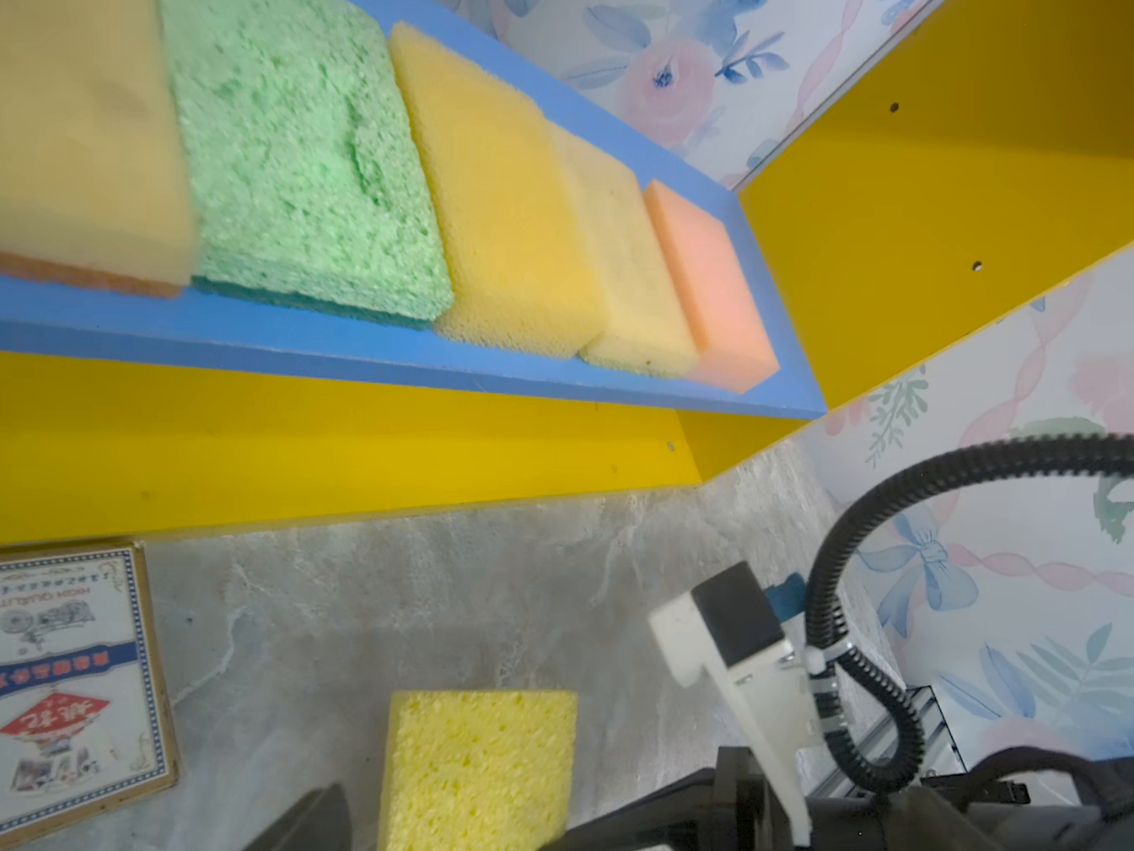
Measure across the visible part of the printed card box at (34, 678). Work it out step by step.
Physical size ≈ 8.7 cm
Endpoints: (20, 554), (52, 830)
Apparent size = sqrt((52 - 20)^2 + (830 - 554)^2) = 278 px
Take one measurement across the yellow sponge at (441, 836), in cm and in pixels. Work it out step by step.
Physical size ≈ 6.7 cm
Endpoints: (379, 834), (547, 842)
Apparent size = sqrt((547 - 379)^2 + (842 - 834)^2) = 168 px
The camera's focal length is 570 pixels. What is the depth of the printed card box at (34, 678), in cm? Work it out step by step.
Depth = focal length * physical size / apparent size = 570 * 8.7 / 278 = 17.8 cm
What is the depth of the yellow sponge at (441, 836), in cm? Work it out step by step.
Depth = focal length * physical size / apparent size = 570 * 6.7 / 168 = 22.7 cm
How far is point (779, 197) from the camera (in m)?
0.471
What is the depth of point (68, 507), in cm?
21.6
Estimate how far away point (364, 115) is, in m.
0.187
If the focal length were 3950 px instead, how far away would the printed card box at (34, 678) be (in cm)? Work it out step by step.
Depth = focal length * physical size / apparent size = 3950 * 8.7 / 278 = 123.6 cm
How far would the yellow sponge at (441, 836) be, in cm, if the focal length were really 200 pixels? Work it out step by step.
Depth = focal length * physical size / apparent size = 200 * 6.7 / 168 = 8.0 cm
